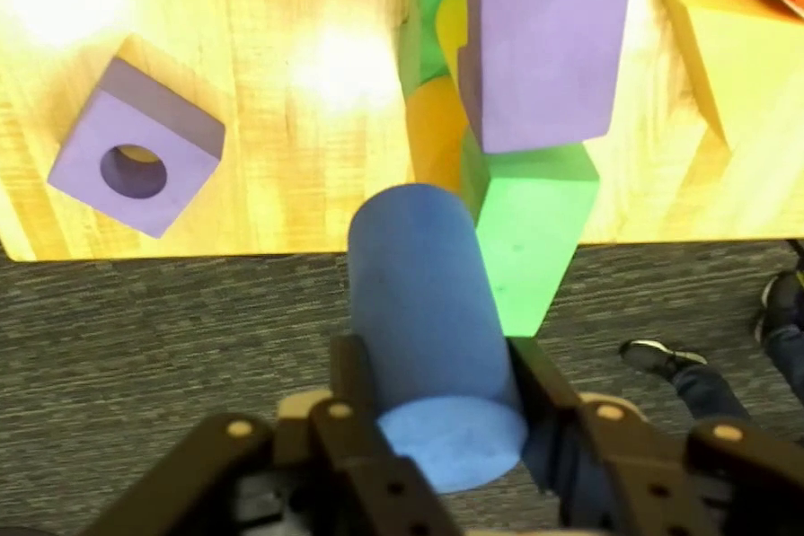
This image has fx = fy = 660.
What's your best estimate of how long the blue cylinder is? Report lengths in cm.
8.7
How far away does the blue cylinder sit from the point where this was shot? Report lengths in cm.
16.9
